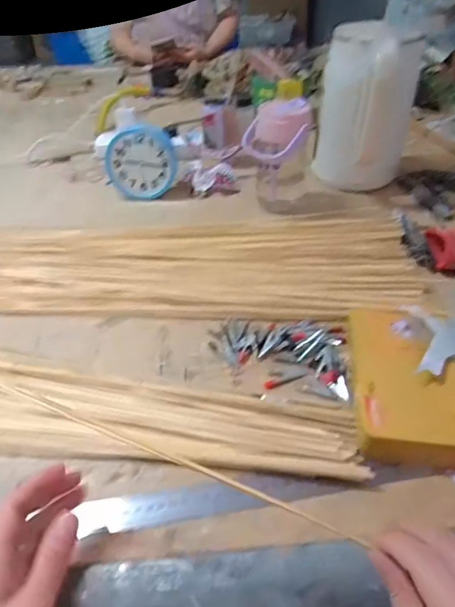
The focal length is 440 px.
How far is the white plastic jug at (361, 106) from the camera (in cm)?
73.6
